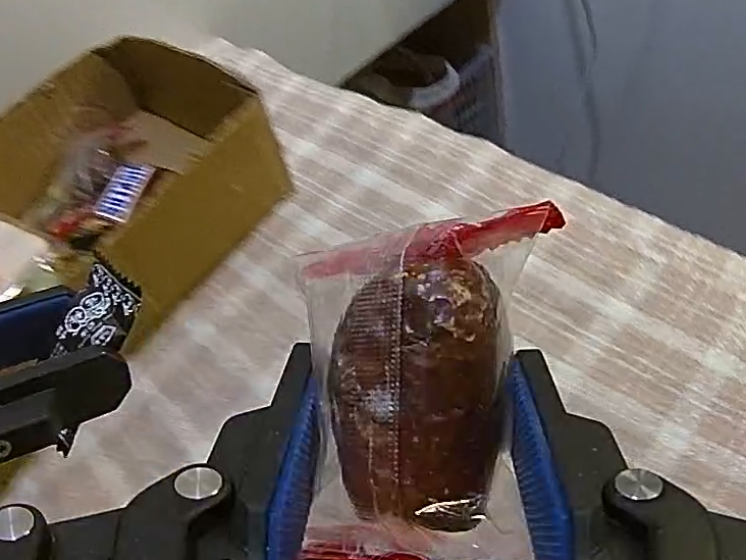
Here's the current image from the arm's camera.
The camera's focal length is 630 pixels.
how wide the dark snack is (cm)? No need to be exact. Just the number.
3
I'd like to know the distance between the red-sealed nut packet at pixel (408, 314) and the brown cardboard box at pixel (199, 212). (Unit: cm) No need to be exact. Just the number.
20
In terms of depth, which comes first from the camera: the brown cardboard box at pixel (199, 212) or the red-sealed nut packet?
red-sealed nut packet
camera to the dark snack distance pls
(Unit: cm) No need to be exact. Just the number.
10
